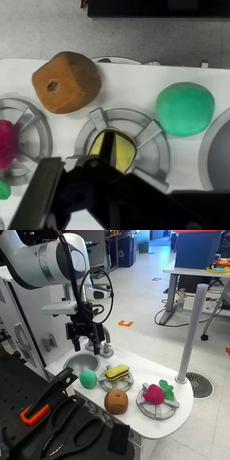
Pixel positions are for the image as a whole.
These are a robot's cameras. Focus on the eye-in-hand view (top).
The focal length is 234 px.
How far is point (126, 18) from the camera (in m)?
0.787
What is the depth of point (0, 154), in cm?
31.0
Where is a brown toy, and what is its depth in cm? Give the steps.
Pixel: (66, 84)
Endpoints: (42, 103), (93, 62)
Span in pixels = sqrt((93 - 42)^2 + (103 - 62)^2) = 65 px
True span ≈ 8.4 cm
Distance = focal length * true span / span in pixels = 234 * 8.4 / 65 = 30.2 cm
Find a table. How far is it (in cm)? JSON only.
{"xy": [127, 79], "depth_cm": 32.4}
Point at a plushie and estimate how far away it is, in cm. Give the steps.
Pixel: (185, 109)
Endpoints: (155, 109), (214, 109)
Span in pixels = 214 - 155 = 59 px
True span ≈ 6.7 cm
Distance = focal length * true span / span in pixels = 234 * 6.7 / 59 = 26.6 cm
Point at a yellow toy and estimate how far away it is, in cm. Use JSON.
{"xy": [125, 150], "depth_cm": 26.4}
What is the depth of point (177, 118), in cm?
26.0
